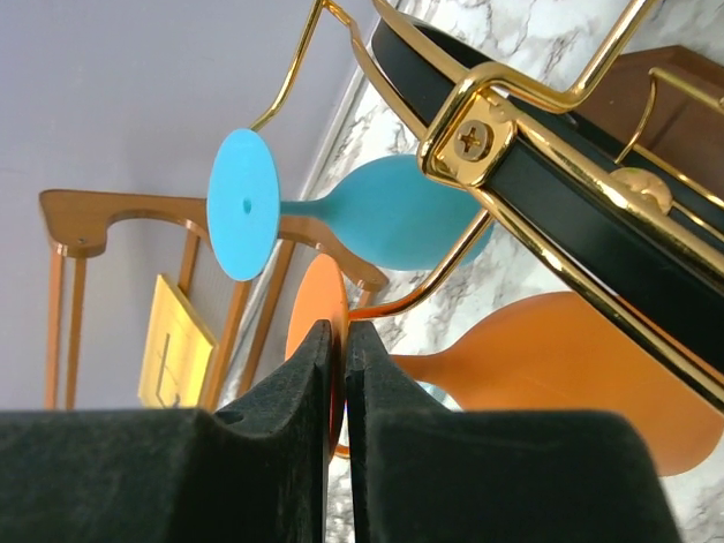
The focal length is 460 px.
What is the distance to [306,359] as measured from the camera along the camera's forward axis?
0.106 meters

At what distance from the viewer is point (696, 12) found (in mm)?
293

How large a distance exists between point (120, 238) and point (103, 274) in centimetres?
5.7

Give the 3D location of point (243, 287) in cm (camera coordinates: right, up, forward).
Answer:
(-11.5, -1.6, 44.3)

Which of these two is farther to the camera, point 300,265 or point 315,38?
point 300,265

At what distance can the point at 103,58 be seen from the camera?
403mm

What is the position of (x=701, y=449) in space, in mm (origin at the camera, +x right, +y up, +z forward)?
(137, -71, 179)

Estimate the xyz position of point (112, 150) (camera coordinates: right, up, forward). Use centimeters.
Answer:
(-25.7, 12.5, 46.5)

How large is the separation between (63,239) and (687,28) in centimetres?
48.2

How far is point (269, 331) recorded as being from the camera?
0.705 meters

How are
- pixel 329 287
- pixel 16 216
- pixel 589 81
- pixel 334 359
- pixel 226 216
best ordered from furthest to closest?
pixel 16 216 > pixel 226 216 > pixel 329 287 > pixel 334 359 > pixel 589 81

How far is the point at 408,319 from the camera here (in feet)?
1.621

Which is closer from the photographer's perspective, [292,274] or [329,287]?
[329,287]

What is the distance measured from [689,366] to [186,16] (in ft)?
1.556

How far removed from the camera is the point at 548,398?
16.4 cm

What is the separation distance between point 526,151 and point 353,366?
0.057 meters

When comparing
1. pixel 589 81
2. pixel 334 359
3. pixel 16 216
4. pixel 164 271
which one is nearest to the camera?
pixel 589 81

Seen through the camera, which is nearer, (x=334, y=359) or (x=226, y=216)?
(x=334, y=359)

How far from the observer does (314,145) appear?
59.3 centimetres

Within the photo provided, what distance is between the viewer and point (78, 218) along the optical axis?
1.308 feet

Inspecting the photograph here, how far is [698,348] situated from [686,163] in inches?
10.84

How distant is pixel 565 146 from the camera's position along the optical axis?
0.079 m

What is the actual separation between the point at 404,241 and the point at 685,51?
0.740 feet
